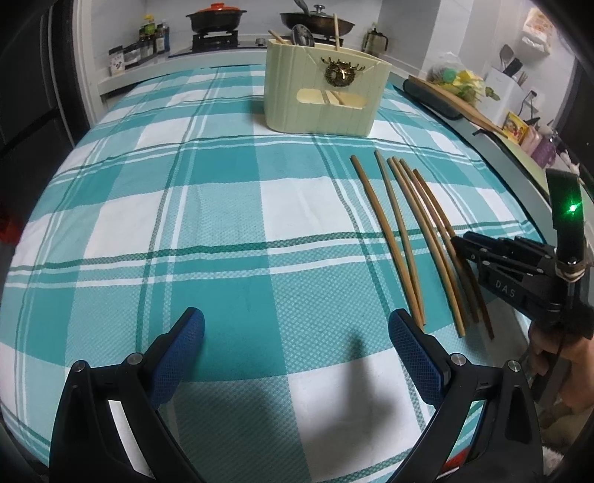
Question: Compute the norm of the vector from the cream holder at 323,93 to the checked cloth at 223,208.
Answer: 19.7 cm

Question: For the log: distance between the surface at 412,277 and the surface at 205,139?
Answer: 28.1 cm

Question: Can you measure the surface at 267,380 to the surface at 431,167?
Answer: 34.9 cm

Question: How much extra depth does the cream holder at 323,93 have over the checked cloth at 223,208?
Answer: 5.3 cm

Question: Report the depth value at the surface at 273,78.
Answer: 22.8 cm

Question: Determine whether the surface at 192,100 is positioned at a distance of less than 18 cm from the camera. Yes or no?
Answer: no

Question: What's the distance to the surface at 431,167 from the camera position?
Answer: 29.2 cm

